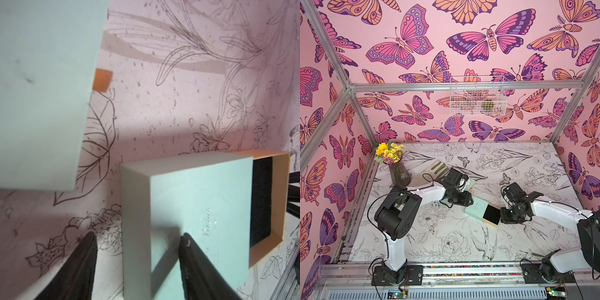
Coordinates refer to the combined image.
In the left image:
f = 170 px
Q: Work out how far left or right the mint box at (199, 208) is from the claw.
A: right 3.6 cm
Q: In the wrist image, what vertical offset does the mint box at (199, 208) have from the end effector's pointing axis?
A: up 1.4 cm
Q: What's the along-axis gap between the gripper tips and the mint box at (199, 208)?
A: ~1.0 cm
